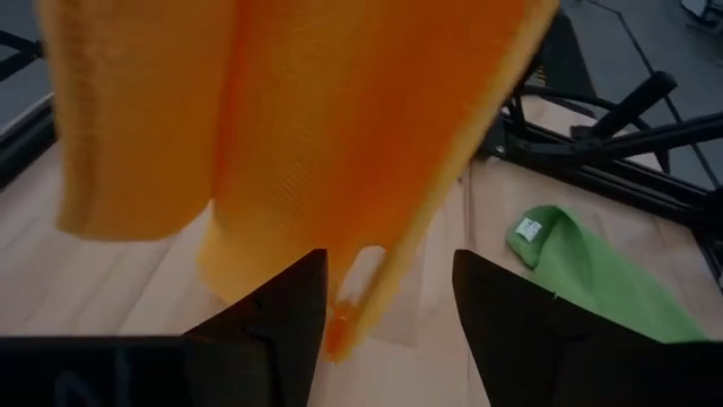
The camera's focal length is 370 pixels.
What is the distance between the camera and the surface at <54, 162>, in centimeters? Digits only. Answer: 30.1
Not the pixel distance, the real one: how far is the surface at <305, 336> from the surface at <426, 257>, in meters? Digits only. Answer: 0.282
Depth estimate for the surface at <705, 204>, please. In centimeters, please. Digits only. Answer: 48.2
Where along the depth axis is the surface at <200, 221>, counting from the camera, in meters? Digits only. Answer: 0.307
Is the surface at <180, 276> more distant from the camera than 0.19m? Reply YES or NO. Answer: YES.
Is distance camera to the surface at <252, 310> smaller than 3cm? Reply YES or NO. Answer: NO.
